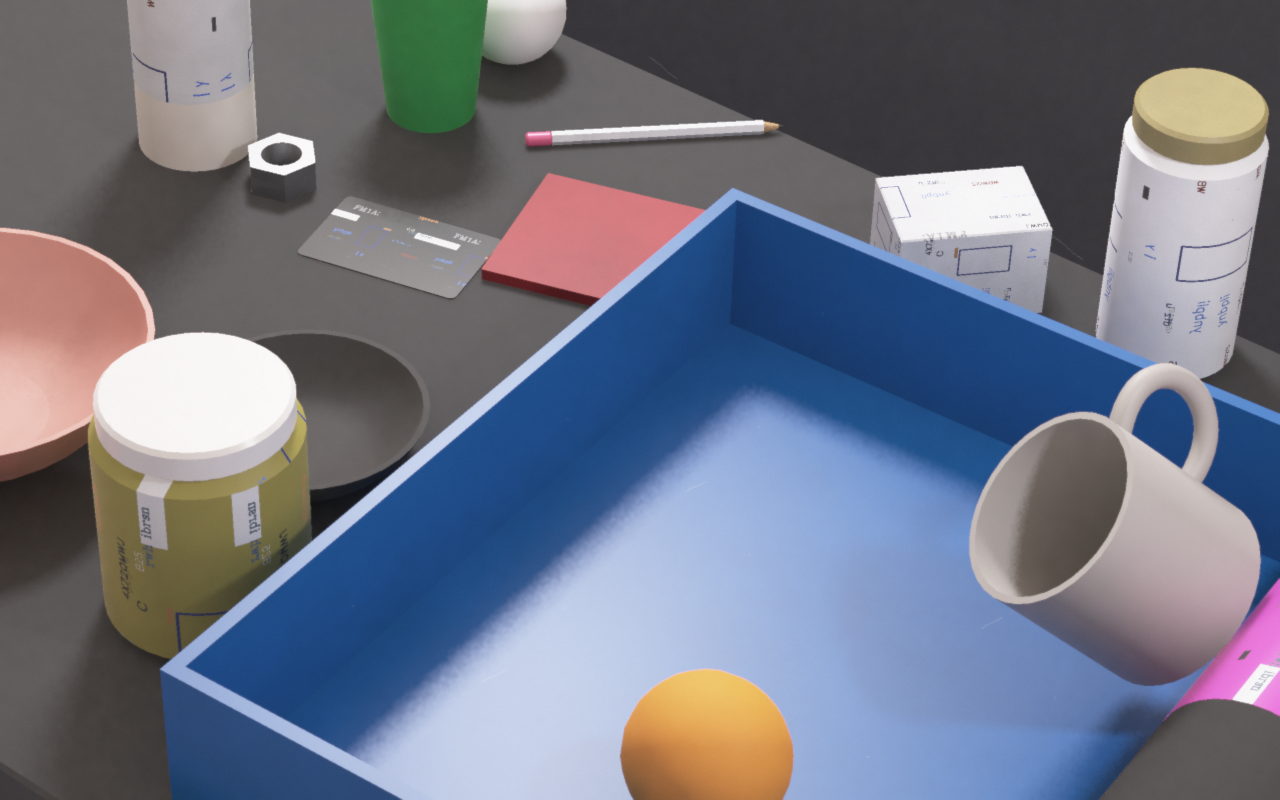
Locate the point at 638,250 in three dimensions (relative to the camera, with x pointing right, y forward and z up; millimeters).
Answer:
(-1, 1598, 73)

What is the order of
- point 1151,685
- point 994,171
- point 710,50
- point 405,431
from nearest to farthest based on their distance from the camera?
point 1151,685, point 405,431, point 994,171, point 710,50

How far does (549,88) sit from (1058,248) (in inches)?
13.47

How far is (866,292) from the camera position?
149.7cm

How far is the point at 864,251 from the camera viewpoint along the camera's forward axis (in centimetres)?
148.6

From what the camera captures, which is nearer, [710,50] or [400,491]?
[400,491]

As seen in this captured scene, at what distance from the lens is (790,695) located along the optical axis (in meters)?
1.363

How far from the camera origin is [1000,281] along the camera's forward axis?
156.0cm

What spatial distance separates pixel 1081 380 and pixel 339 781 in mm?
406

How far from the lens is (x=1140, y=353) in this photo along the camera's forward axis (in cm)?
152.4

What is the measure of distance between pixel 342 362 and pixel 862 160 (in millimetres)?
537

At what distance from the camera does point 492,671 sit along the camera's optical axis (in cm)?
136.9

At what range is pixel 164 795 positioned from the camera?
1313 millimetres

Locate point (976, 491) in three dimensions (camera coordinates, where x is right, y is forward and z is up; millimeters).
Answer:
(150, 1468, -41)

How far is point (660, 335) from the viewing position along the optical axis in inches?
59.12

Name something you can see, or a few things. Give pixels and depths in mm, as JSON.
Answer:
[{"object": "tile", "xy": [582, 239], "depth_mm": 1604}, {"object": "mug", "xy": [1153, 552], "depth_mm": 1270}]

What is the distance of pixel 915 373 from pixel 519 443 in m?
0.198
